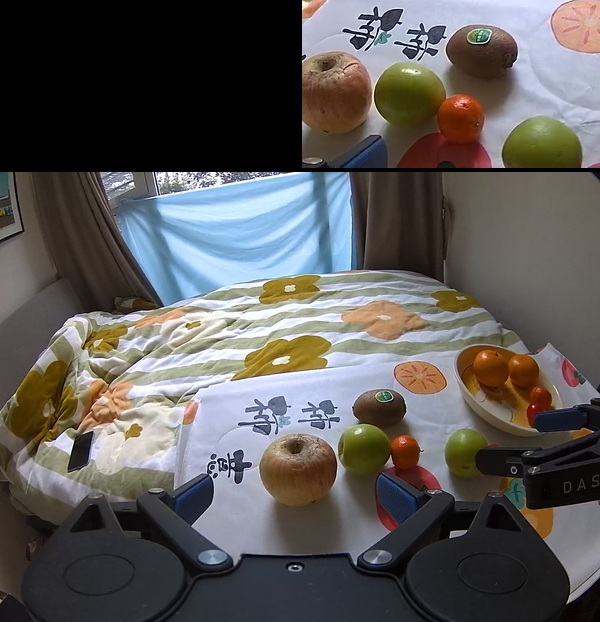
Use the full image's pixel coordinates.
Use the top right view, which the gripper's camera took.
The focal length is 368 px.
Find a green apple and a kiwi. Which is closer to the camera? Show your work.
Green apple: pixel (541, 156), depth ≈ 21.7 cm
Kiwi: pixel (482, 51), depth ≈ 30.1 cm
Depths: 21.7 < 30.1
Answer: green apple
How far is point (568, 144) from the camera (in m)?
0.220
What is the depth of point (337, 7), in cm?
43.9
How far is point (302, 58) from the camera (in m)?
0.379
